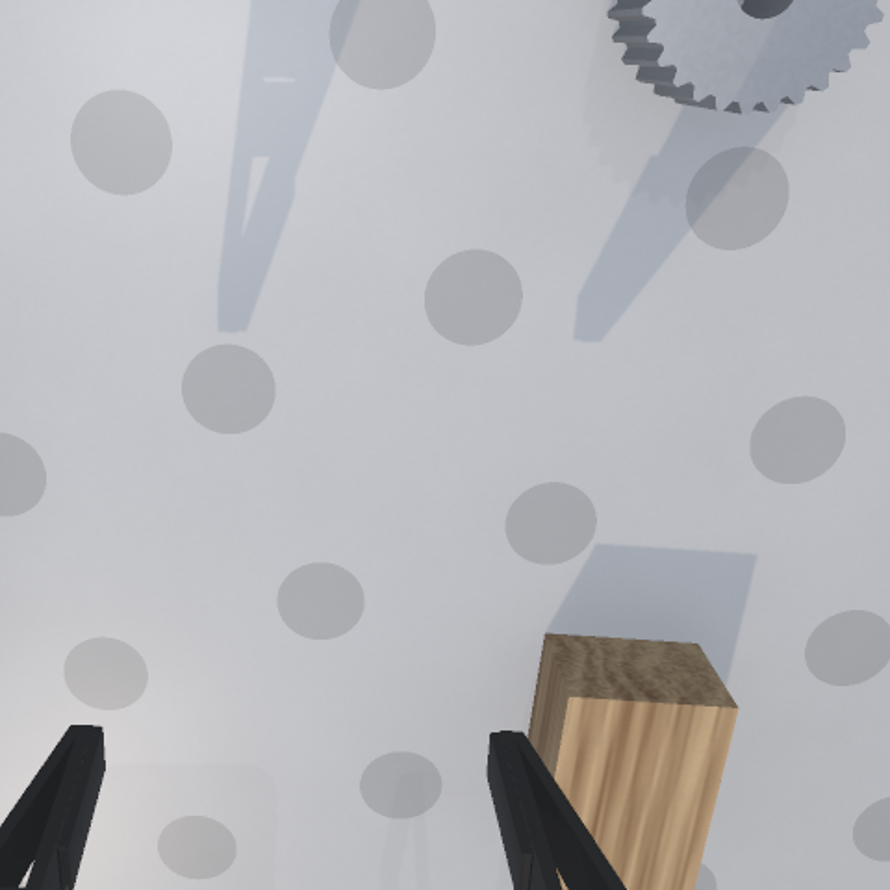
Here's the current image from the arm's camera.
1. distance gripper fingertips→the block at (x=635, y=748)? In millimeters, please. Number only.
62
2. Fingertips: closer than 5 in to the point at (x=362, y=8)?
yes
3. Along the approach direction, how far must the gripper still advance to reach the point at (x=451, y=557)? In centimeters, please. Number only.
4.7
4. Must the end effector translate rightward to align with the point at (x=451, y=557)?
yes
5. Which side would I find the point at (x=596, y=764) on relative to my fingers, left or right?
right
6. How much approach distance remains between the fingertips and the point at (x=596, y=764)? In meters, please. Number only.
0.028
